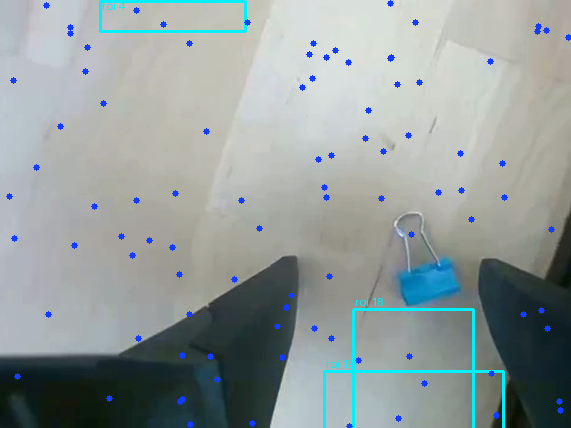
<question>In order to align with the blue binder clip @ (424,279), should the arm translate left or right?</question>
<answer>right</answer>
